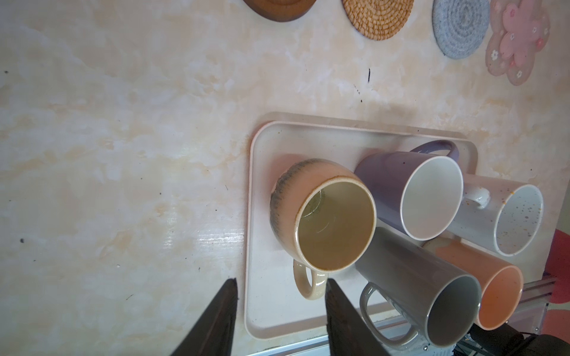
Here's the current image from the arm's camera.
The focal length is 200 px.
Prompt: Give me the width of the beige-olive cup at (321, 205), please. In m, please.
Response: That'd be about 0.094m.

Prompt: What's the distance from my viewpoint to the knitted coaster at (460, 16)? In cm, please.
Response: That's 28.5cm.

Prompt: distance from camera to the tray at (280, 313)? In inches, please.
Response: It's roughly 11.1in from the lens.

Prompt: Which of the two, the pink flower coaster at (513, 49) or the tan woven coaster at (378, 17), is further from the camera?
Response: It's the pink flower coaster.

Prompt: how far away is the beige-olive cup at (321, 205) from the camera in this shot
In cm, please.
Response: Depth: 25.5cm.

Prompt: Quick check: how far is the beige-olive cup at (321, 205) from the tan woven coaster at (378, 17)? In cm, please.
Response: It comes to 23.2cm.

